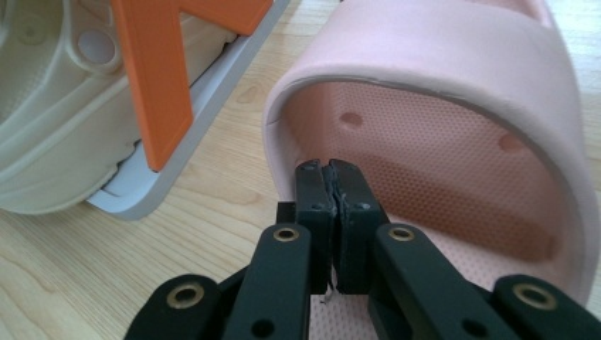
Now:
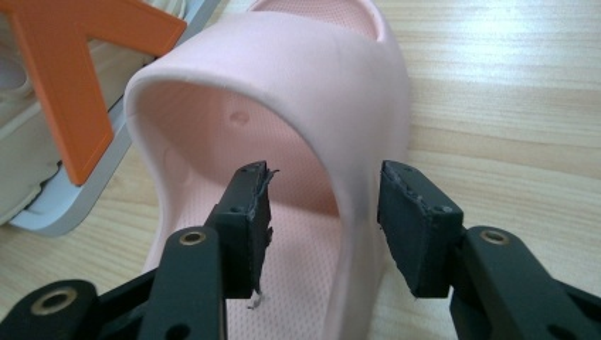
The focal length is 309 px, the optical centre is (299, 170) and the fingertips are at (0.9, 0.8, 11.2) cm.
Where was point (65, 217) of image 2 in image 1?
[142, 203]
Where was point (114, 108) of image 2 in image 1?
[193, 87]
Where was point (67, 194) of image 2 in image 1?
[144, 179]
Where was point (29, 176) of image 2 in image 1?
[108, 155]
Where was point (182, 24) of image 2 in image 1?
[268, 1]
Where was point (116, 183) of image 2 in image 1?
[192, 172]
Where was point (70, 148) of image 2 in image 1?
[152, 131]
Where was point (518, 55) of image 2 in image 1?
out of view
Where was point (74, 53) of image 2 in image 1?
[166, 26]
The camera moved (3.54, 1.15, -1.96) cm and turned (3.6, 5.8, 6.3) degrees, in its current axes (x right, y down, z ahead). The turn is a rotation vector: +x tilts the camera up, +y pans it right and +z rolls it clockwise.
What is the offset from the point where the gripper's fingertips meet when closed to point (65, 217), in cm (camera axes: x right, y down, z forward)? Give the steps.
Match in image 1: (142, 203)
Lens distortion: small
With the camera's turn undone = (142, 203) rotated by (-3.6, -5.8, -6.3) degrees = (105, 245)
Disparity in x = 105 - 65 = 40 px
Pixels from centre = 105 - 299 = -194 px
Depth = (focal length * move right - pixels from centre * move ahead) / disparity = (309 * 3.54 - (-194) * (-1.96)) / 40 = (1093.86 - 380.24) / 40 = 713.62 / 40 = 17.8 cm
Right of the camera = (x - centre x) * depth / focal length = (65 - 299) * 17.8 / 309 = -13.5 cm
Down from the camera = (y - centre y) * depth / focal length = (217 - 170) * 17.8 / 309 = 2.7 cm
From the fingertips = (right, down, depth) - fingertips = (-13.5, 2.7, 17.8) - (0.9, 0.8, 11.2) = (-14.4, 1.9, 6.6) cm
Would the fingertips close on that exact spot? no
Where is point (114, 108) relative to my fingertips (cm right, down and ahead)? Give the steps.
Match in image 1: (193, 87)
Lens distortion: small
With the camera's turn undone = (193, 87) rotated by (-3.6, -5.8, -6.3) degrees = (151, 119)
Disparity in x = 151 - 114 = 37 px
Pixels from centre = 151 - 299 = -148 px
Depth = (focal length * move right - pixels from centre * move ahead) / disparity = (309 * 3.54 - (-148) * (-1.96)) / 37 = (1093.86 - 290.08) / 37 = 803.78 / 37 = 21.7 cm
Right of the camera ~ -13.2 cm
Down from the camera ~ -4.4 cm
From the fingertips = (right, down, depth) - fingertips = (-13.2, -4.4, 21.7) - (0.9, 0.8, 11.2) = (-14.1, -5.2, 10.5) cm
Would the fingertips close on that exact spot? no
